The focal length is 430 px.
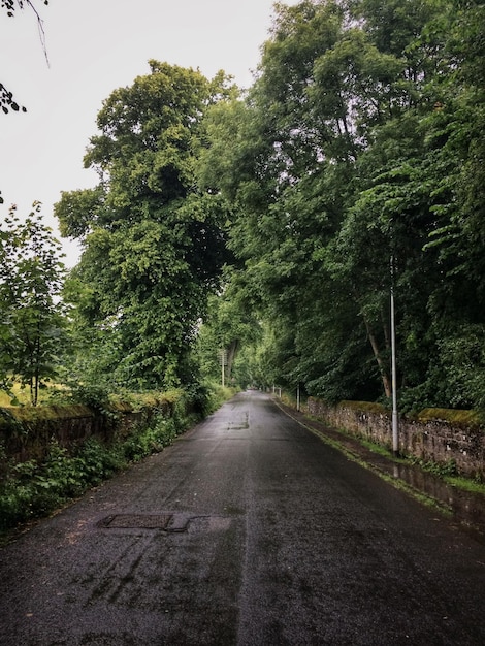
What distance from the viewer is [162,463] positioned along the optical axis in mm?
10719

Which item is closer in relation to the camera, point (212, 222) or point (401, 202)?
point (401, 202)

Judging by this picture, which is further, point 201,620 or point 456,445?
point 456,445

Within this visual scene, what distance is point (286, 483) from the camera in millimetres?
8305

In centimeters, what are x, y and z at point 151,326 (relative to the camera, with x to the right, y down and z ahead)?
(-425, 17, 2014)

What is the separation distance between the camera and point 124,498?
275 inches

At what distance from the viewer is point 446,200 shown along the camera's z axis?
903cm

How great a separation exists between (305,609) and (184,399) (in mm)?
17792

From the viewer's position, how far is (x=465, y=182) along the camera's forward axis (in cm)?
692

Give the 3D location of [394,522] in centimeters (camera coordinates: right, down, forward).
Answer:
(209, 275, 595)

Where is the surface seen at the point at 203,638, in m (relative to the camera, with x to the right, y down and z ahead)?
(-0.27, 2.19, 3.00)

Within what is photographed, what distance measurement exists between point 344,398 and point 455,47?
48.7ft

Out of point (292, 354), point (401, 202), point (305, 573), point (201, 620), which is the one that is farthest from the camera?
point (292, 354)

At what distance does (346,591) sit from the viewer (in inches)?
147

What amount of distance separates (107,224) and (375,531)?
19.8 meters

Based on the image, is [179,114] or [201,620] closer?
[201,620]

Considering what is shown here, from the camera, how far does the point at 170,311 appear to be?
20.2 metres

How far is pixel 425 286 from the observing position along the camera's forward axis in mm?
10875

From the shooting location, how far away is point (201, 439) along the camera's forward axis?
1606 centimetres

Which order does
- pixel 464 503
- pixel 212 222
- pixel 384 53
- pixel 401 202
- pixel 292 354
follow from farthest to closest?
pixel 292 354, pixel 212 222, pixel 384 53, pixel 401 202, pixel 464 503

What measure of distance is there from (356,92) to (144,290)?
12314 mm

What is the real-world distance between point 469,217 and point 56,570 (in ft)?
25.0

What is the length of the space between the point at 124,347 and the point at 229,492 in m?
14.3
